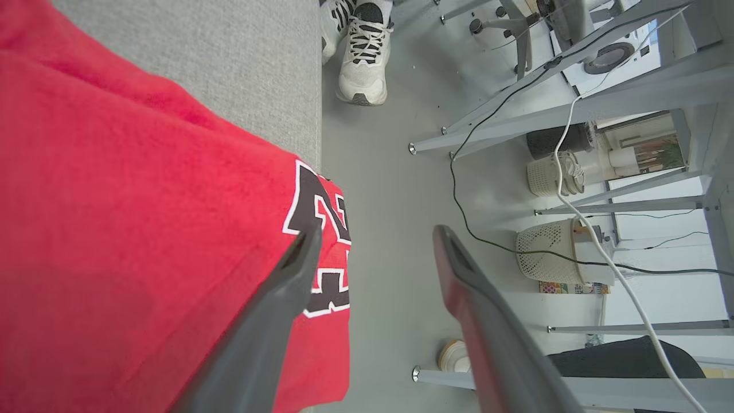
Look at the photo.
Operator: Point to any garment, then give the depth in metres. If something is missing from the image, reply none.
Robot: (115, 229), 0.107 m
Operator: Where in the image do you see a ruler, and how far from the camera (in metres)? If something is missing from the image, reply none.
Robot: none
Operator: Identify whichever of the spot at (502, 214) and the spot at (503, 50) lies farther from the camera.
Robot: spot at (503, 50)
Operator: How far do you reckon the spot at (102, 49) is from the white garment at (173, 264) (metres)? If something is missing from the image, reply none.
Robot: none
